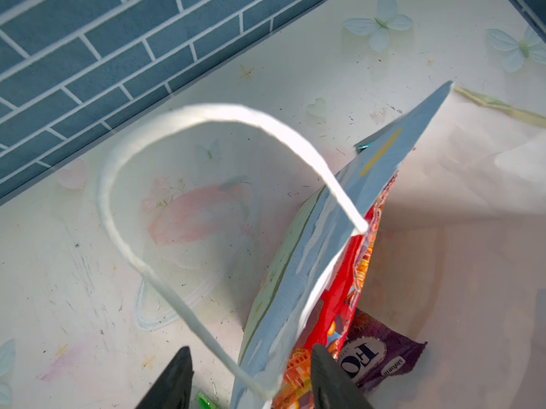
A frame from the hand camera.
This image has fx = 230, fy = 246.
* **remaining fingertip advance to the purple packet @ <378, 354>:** 7.6 cm
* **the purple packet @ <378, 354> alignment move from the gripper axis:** right by 11.9 cm, down by 11.5 cm
